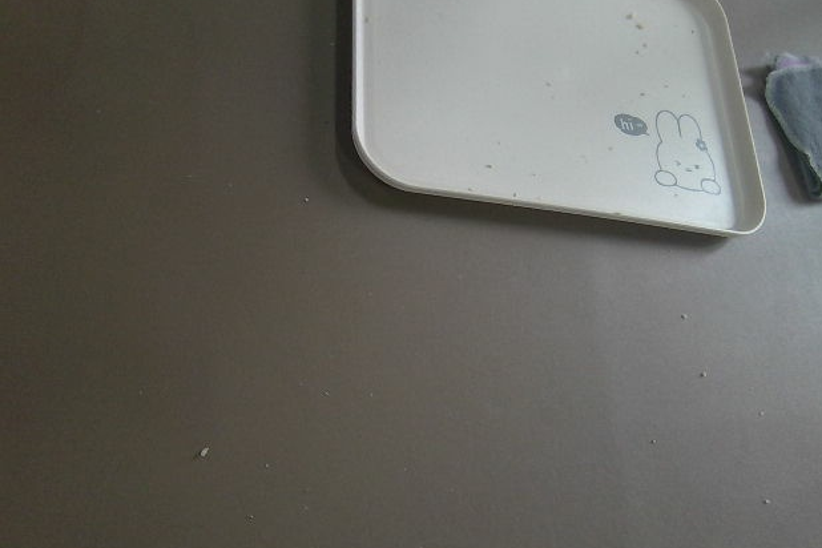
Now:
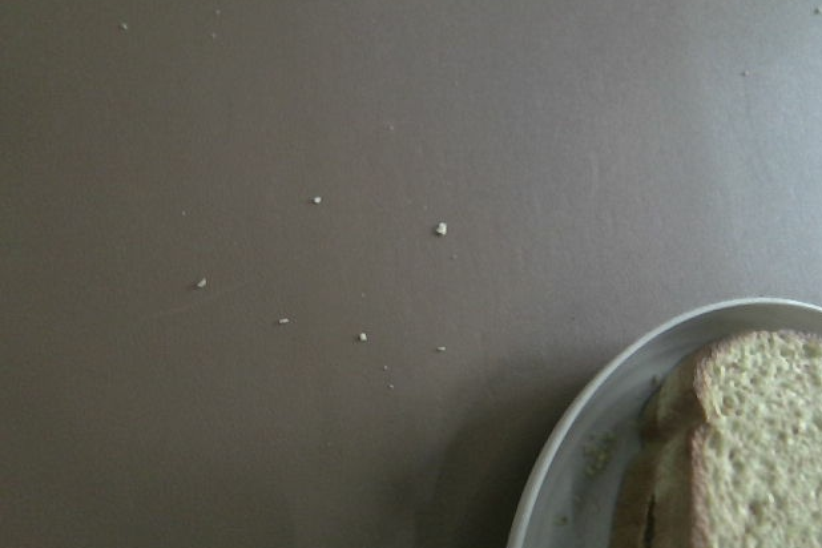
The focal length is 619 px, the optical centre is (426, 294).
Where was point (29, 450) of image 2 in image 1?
out of view
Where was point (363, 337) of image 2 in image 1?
out of view
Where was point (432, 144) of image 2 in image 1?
out of view
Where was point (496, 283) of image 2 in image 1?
out of view
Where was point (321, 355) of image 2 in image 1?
out of view
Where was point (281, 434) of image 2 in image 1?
out of view
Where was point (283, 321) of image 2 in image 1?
out of view
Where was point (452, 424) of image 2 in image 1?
out of view
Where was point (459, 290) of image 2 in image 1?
out of view
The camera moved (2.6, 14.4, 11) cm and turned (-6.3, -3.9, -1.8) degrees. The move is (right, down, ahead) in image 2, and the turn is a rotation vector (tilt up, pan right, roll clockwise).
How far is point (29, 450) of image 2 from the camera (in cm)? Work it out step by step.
Match in image 1: out of view, so can't triangulate
Depth ~ 15.4 cm
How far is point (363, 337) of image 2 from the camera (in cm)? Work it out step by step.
Match in image 1: out of view, so can't triangulate
Depth ~ 18.5 cm
